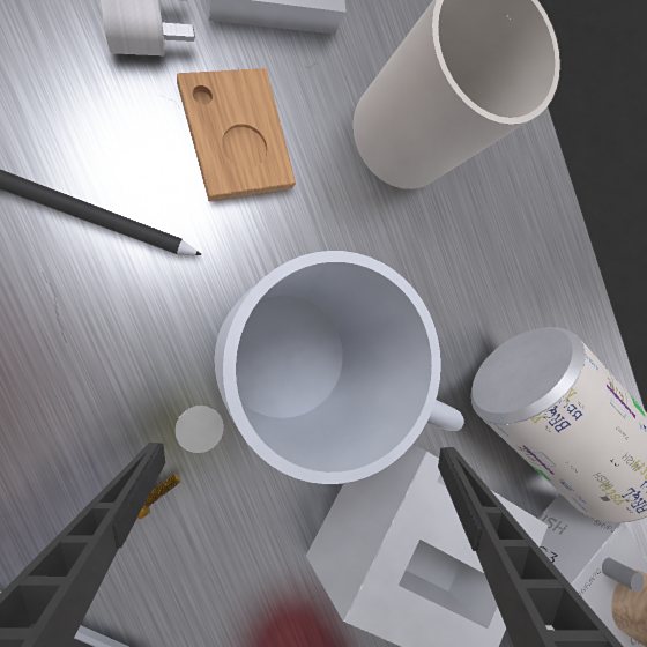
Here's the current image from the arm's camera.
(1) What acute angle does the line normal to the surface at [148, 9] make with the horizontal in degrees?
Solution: 89
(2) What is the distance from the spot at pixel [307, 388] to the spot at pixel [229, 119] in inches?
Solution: 6.2
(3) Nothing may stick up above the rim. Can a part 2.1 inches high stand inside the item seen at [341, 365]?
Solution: yes
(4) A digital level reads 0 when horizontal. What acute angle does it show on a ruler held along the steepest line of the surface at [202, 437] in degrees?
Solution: 0
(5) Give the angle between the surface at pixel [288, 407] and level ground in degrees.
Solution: 0
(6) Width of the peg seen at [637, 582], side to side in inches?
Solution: 0.4
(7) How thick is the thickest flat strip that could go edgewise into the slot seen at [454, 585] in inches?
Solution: 0.9
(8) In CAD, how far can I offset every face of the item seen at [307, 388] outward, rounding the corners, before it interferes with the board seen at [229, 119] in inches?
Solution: 2.2
